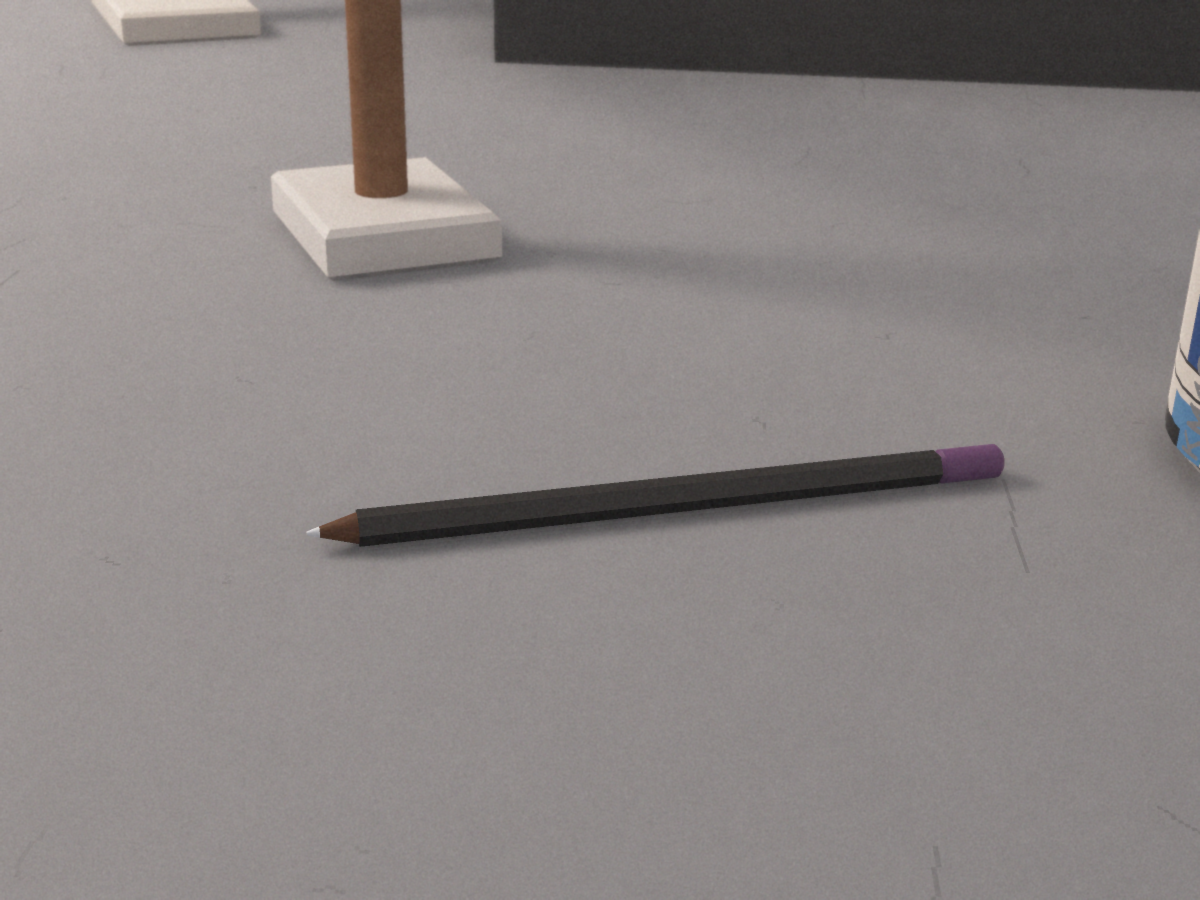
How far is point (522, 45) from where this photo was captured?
70.9 centimetres

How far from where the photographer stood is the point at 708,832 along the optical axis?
231mm

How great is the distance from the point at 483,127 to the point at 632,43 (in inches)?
5.00

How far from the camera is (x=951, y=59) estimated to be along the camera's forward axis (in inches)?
27.15

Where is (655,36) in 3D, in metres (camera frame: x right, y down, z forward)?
(0.025, -0.184, 0.700)

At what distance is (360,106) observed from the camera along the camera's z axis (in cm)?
45.6

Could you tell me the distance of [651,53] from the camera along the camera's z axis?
704 mm

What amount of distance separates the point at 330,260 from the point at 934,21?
354 millimetres

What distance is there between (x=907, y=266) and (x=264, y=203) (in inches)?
8.13

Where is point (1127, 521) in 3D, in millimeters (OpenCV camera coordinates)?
(107, 15, 321)

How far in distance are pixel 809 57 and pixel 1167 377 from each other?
34.6 centimetres

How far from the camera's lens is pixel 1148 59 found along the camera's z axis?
680 millimetres

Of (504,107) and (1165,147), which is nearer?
(1165,147)

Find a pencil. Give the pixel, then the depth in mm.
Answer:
[661, 495], 317 mm

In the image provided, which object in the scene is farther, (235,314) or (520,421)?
(235,314)

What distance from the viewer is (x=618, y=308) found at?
0.43 m

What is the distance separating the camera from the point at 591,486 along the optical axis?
31.6cm

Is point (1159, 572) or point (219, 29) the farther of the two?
point (219, 29)
